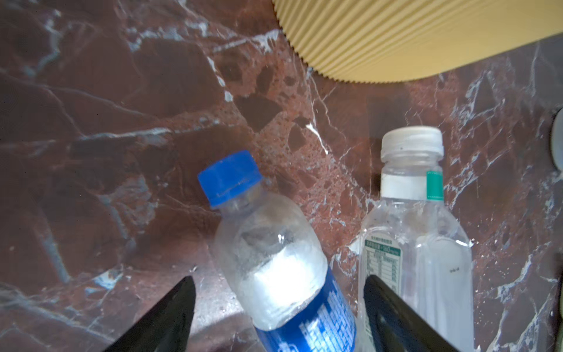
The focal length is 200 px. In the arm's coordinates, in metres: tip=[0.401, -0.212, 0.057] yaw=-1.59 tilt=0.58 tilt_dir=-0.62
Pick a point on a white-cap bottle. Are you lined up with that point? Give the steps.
White-cap bottle: pixel (414, 243)
Spot straight below the gripper: (278, 289)
Error right in the picture ≈ 0.088 m
Error up in the picture ≈ 0.011 m
Picture right, in the arm's axes = (cos(yaw), sin(yaw)) = (cos(-1.59), sin(-1.59)) = (-0.019, -1.000)
Picture up, in the arm's axes = (-sin(yaw), cos(yaw)) = (1.000, -0.019)
Move = error right · picture right + error up · picture up = 0.088 · (-0.019, -1.000) + 0.011 · (1.000, -0.019) = (0.009, -0.088) m
New position = tip + move = (0.401, -0.212) + (0.009, -0.088) = (0.410, -0.300) m
Length of the move = √(0.009² + (-0.088)²) = 0.088 m
Lined up (within 0.02 m)? 0.088 ≥ 0.02, so no
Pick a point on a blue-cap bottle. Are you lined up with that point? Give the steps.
Blue-cap bottle: pixel (267, 232)
Spot straight below the gripper: (278, 289)
Error right in the picture ≈ -0.004 m
Error up in the picture ≈ 0.025 m
Picture right, in the arm's axes = (cos(yaw), sin(yaw)) = (cos(-1.59), sin(-1.59)) = (-0.019, -1.000)
Picture up, in the arm's axes = (-sin(yaw), cos(yaw)) = (1.000, -0.019)
Move = error right · picture right + error up · picture up = -0.004 · (-0.019, -1.000) + 0.025 · (1.000, -0.019) = (0.025, 0.004) m
New position = tip + move = (0.401, -0.212) + (0.025, 0.004) = (0.426, -0.208) m
Length of the move = √(0.025² + 0.004²) = 0.025 m
Lined up (within 0.02 m)? 0.025 ≥ 0.02, so no
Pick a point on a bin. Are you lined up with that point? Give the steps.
Bin: pixel (396, 40)
Spot straight below the gripper: (278, 289)
Error right in the picture ≈ 0.056 m
Error up in the picture ≈ 0.113 m
Picture right, in the arm's axes = (cos(yaw), sin(yaw)) = (cos(-1.59), sin(-1.59)) = (-0.019, -1.000)
Picture up, in the arm's axes = (-sin(yaw), cos(yaw)) = (1.000, -0.019)
Move = error right · picture right + error up · picture up = 0.056 · (-0.019, -1.000) + 0.113 · (1.000, -0.019) = (0.112, -0.058) m
New position = tip + move = (0.401, -0.212) + (0.112, -0.058) = (0.513, -0.270) m
Length of the move = √(0.112² + (-0.058)²) = 0.126 m
Lined up (within 0.02 m)? 0.126 ≥ 0.02, so no
